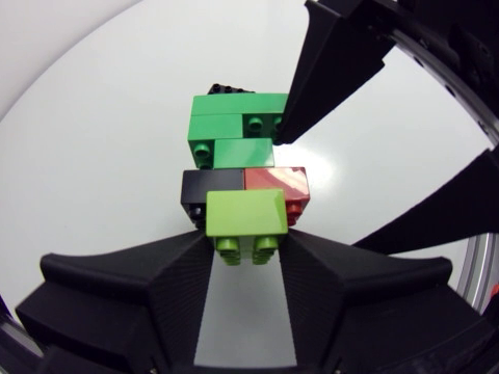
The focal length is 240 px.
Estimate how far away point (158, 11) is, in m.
0.452
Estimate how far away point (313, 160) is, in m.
0.258
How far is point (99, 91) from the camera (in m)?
0.325
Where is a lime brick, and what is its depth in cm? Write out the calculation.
Pixel: (247, 215)
Opposite edges: (207, 226), (287, 226)
Apparent size = 287 - 207 = 80 px
Actual size ≈ 3.1 cm
Distance from the camera = focal length * actual size / apparent size = 240 * 3.1 / 80 = 9.3 cm
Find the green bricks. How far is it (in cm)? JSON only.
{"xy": [235, 118], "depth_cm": 13.6}
